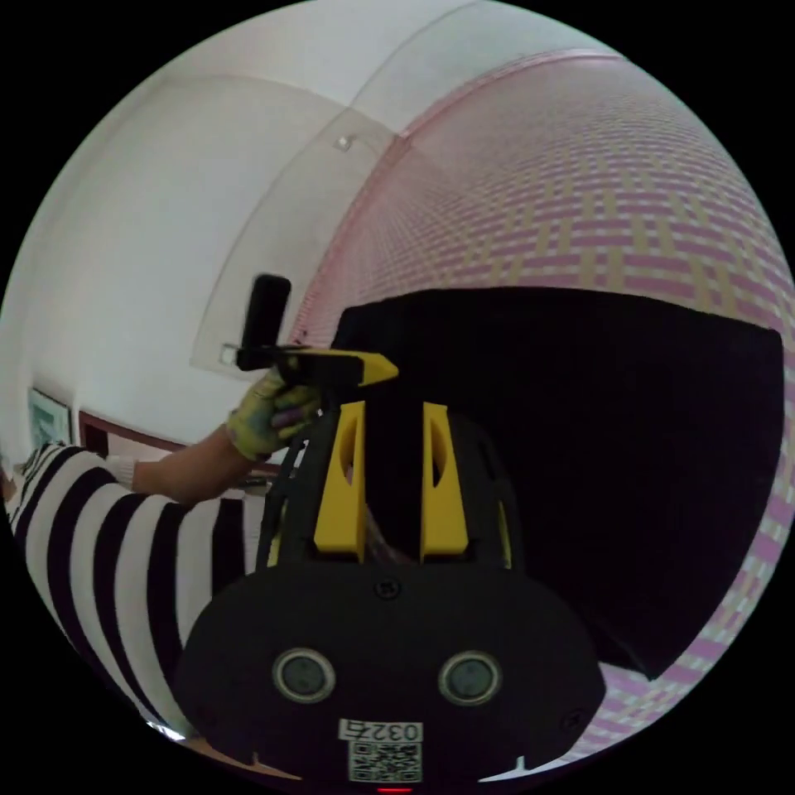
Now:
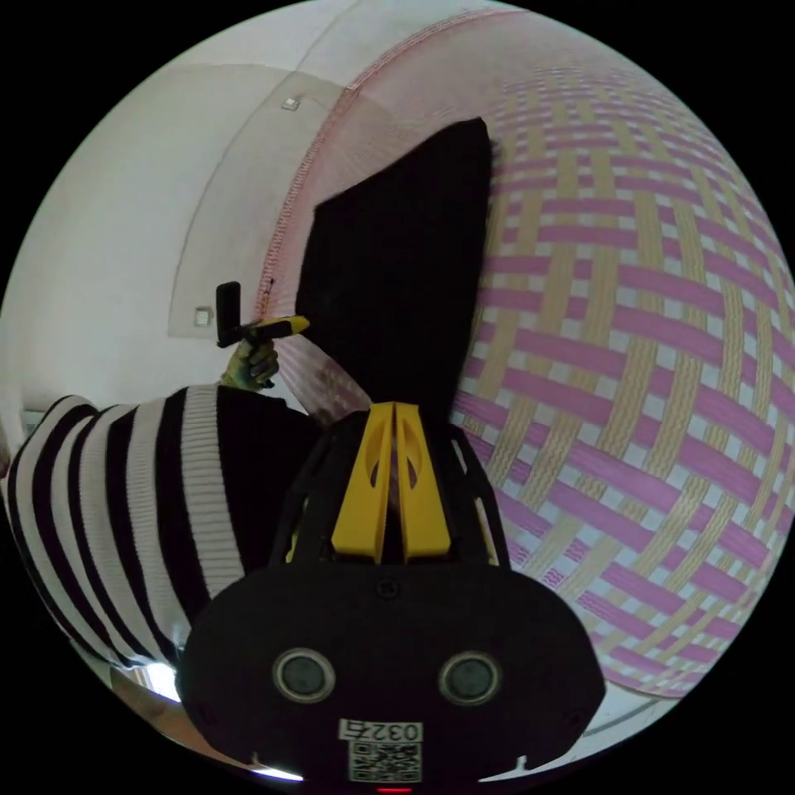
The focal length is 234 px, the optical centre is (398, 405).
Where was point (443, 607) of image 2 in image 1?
on the gripper
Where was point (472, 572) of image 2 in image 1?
on the gripper
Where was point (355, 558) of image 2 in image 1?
on the gripper
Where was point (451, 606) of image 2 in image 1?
on the gripper
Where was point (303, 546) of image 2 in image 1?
on the gripper
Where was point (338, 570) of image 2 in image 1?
on the gripper
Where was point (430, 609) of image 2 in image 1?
on the gripper
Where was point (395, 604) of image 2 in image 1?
on the gripper
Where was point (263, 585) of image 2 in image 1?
on the gripper
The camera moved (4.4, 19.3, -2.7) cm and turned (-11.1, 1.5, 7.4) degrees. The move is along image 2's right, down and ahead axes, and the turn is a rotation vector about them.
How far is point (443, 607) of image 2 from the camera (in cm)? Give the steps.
In image 1: it moves with the camera, so can't triangulate
Estimated depth ~ 3.9 cm
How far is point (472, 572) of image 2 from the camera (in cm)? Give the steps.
In image 1: it moves with the camera, so can't triangulate
Estimated depth ~ 4.6 cm
